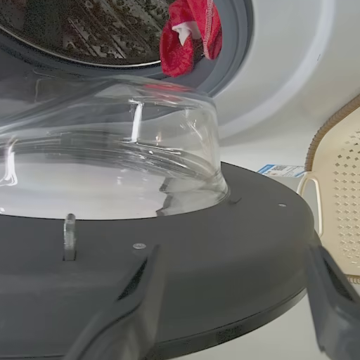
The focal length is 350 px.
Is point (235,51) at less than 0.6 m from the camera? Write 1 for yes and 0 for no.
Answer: 1
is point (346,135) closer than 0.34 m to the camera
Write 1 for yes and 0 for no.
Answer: 0
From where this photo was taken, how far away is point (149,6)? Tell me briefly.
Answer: Close to 0.722 m.
